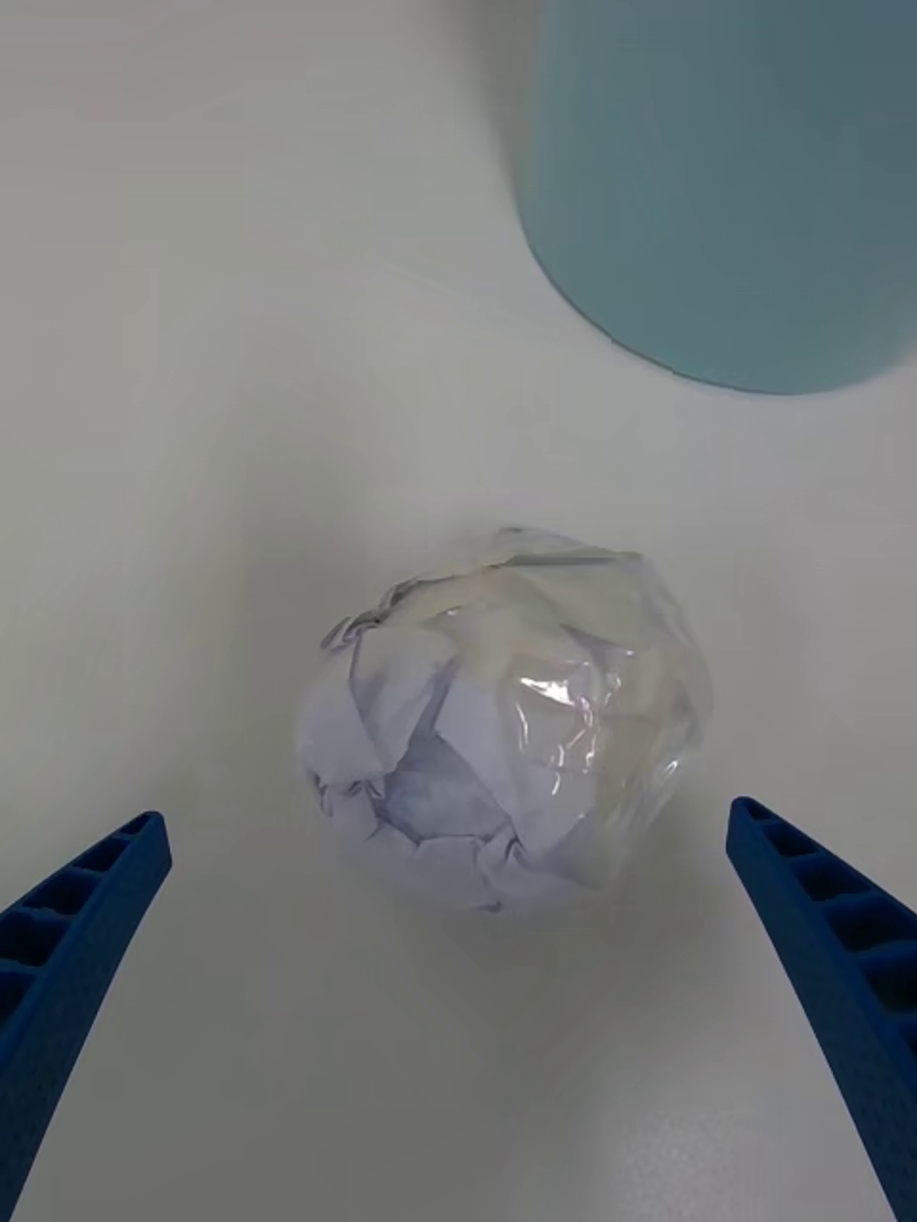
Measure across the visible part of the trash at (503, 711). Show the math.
Physical size ≈ 6.5 cm
Opposite edges: (415, 577), (612, 879)
Apparent size = sqrt((612 - 415)^2 + (879 - 577)^2) = 361 px
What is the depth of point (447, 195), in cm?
25.8
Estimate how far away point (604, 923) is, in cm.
16.5
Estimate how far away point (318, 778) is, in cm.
13.6
